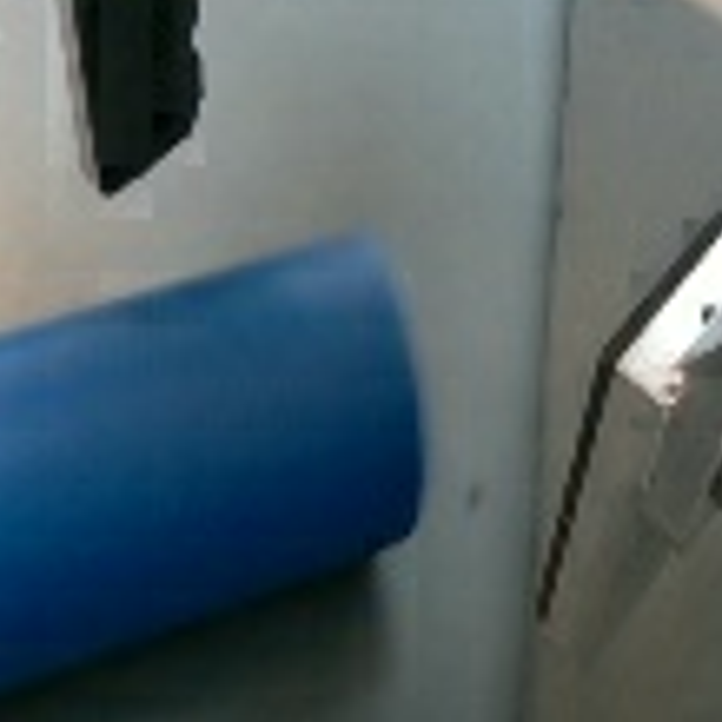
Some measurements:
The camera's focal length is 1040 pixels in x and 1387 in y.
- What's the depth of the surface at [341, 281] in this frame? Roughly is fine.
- 161 millimetres.
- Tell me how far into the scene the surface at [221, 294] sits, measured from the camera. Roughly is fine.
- 158 millimetres.
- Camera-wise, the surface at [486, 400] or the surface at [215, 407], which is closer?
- The surface at [215, 407].
